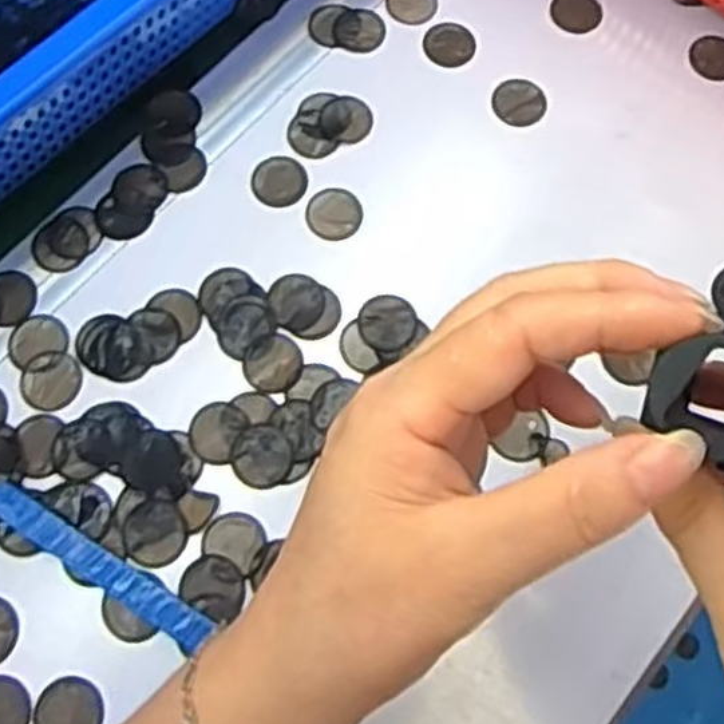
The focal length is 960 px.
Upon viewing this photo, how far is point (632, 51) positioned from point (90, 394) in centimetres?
32.8

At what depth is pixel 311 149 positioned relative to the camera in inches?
18.94

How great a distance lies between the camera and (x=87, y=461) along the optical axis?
43.7 cm

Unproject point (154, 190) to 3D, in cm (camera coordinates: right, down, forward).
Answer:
(-10.4, -8.7, 47.0)

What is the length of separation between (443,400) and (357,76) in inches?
11.82

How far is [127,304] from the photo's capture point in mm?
454

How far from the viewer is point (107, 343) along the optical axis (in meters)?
0.449

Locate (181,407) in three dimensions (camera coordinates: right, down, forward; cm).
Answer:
(-8.2, 1.8, 44.2)

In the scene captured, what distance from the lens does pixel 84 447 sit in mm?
438

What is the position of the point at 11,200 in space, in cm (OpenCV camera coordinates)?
(-17.3, -8.1, 46.2)

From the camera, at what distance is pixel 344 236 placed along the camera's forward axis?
0.469m

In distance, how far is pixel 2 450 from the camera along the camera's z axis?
1.427 feet

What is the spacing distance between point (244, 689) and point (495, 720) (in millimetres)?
189

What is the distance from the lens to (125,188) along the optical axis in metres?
0.469

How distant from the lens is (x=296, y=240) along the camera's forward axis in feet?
1.531
